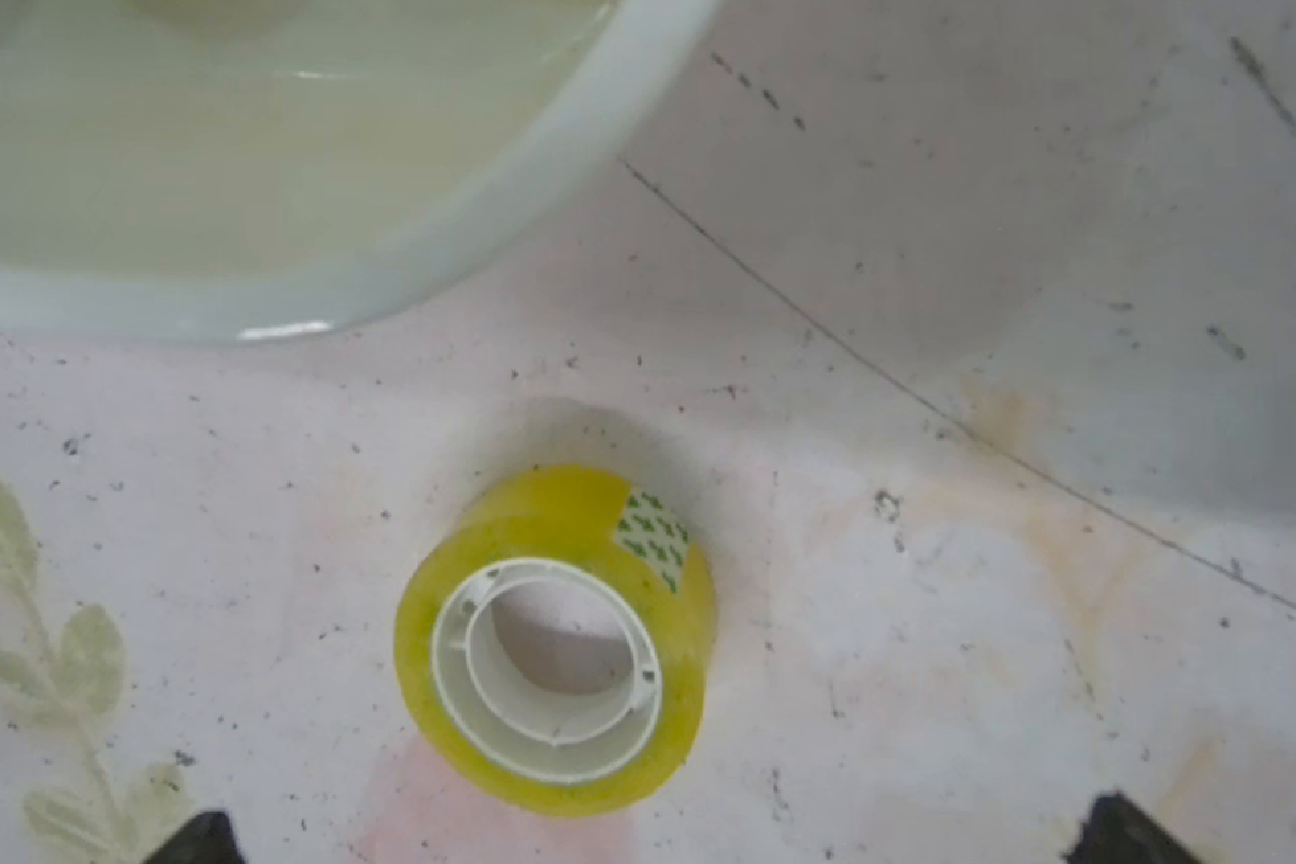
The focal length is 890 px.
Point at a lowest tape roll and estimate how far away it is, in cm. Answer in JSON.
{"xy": [571, 548], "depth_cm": 12.8}
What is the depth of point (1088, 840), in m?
0.092
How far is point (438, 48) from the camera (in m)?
0.128
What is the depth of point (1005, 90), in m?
0.120
